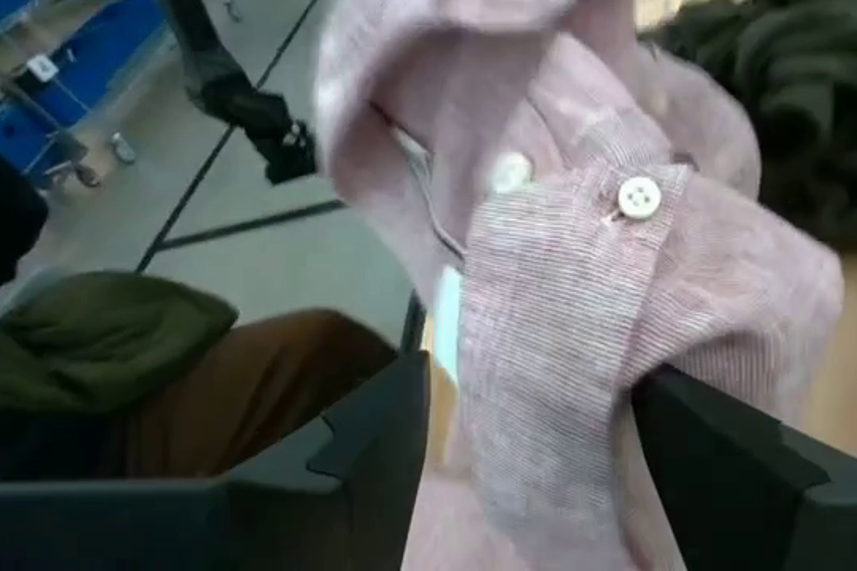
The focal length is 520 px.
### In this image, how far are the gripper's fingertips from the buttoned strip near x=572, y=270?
approx. 2.4 centimeters

